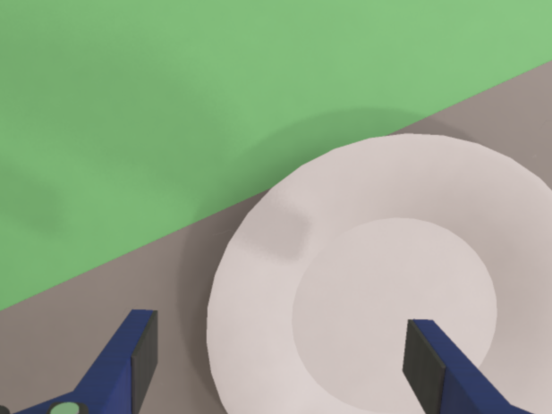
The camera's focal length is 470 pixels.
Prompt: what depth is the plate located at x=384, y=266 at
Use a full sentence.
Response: In camera coordinates, the plate located at x=384, y=266 has a depth of 0.181 m.

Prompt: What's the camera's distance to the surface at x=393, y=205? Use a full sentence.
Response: Looking through the camera, the surface at x=393, y=205 is about 0.174 m away.

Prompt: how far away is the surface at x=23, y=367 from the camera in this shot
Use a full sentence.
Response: The camera is separated from the surface at x=23, y=367 by 0.187 m.

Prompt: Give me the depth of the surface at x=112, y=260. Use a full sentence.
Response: The depth of the surface at x=112, y=260 is 0.181 m.

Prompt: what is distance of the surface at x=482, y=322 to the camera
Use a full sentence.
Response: In this image, the depth of the surface at x=482, y=322 is roughly 0.187 m.

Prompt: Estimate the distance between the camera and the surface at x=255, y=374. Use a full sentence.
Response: Seen from the camera, the surface at x=255, y=374 lies at a depth of 0.178 m.

